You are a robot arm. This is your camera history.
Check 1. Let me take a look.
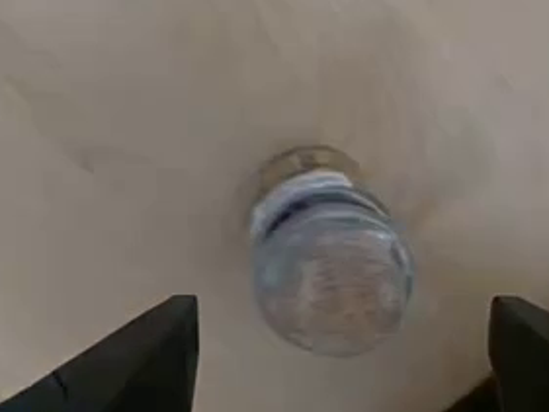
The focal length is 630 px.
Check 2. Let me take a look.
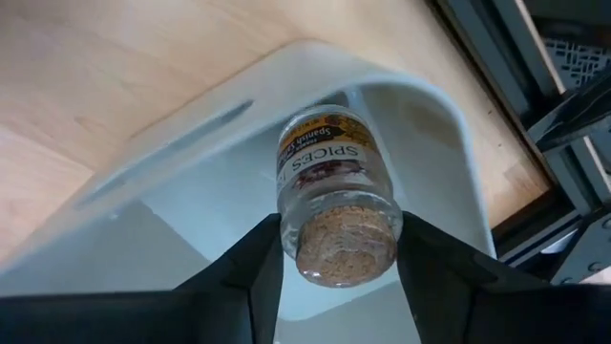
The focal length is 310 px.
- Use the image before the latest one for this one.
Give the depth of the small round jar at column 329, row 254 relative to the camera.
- 145 mm
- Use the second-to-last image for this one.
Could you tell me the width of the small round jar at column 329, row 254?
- 37 mm
